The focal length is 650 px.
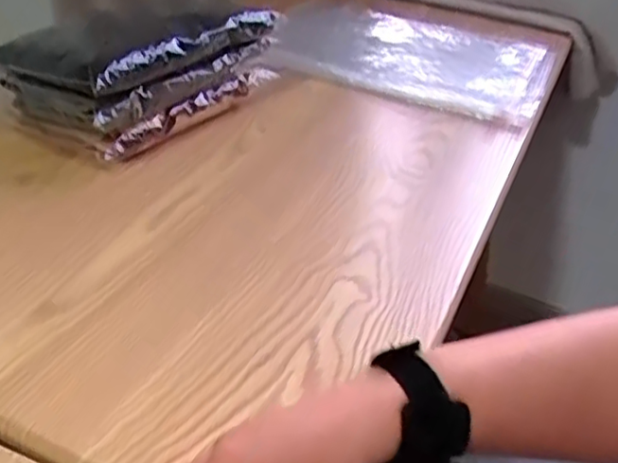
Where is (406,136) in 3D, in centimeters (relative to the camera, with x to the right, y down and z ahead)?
(11.8, -11.4, 78.3)

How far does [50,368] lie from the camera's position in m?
0.473

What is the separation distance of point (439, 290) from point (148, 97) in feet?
1.171

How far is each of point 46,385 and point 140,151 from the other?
0.289 metres

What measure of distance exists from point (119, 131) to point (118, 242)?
0.145 meters

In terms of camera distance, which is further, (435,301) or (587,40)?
(587,40)

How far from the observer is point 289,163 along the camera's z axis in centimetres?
68.7

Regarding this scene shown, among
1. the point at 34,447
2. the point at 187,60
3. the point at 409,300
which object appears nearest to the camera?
the point at 34,447

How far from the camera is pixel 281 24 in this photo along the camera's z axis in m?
0.784

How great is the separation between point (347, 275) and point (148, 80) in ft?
0.960

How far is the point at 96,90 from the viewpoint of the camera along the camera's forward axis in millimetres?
594

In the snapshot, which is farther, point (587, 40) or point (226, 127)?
point (587, 40)

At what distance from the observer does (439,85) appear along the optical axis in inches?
35.30

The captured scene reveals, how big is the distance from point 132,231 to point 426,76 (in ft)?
1.738

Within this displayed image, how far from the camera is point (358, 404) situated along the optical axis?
0.332 meters

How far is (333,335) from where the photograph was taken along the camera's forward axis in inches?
19.50

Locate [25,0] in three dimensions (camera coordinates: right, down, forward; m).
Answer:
(-0.728, -0.592, 1.644)

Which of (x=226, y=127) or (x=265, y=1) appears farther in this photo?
(x=265, y=1)

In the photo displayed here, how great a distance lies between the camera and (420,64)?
0.966 metres

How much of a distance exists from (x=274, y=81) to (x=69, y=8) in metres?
1.002

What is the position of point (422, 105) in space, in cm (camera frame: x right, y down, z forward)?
(15.2, -16.8, 86.8)

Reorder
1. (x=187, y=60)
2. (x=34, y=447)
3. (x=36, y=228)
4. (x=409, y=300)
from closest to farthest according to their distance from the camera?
(x=34, y=447), (x=409, y=300), (x=36, y=228), (x=187, y=60)

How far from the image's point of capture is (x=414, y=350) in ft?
1.147
